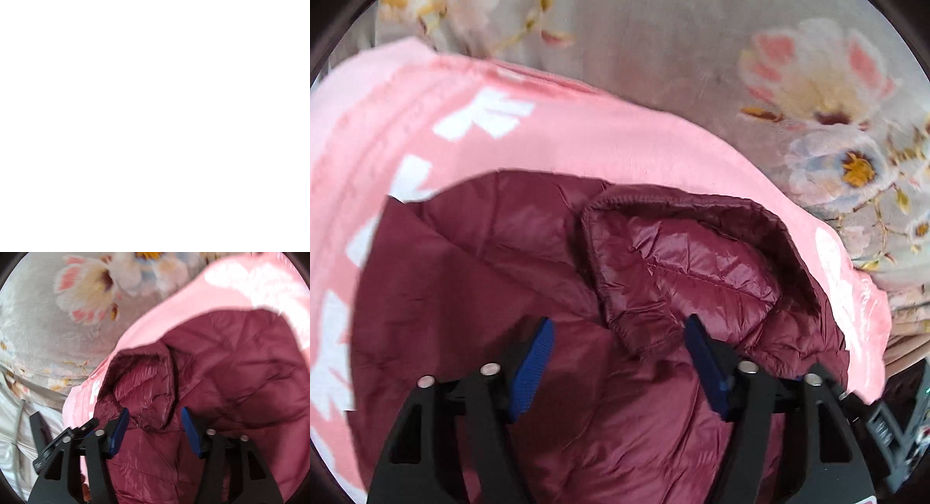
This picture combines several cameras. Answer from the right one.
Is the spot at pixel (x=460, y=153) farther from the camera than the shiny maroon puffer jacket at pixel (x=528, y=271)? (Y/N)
Y
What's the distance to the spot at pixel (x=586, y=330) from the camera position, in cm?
It's roughly 14.0 centimeters from the lens.
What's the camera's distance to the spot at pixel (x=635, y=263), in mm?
Somewhere near 160 millimeters.
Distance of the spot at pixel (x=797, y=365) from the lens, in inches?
The camera is 6.1 inches from the spot at pixel (x=797, y=365).
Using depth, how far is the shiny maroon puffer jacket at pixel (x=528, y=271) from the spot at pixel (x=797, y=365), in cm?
About 23.1 centimeters.
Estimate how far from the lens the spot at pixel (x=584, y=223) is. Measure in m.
I'd say 0.145 meters.
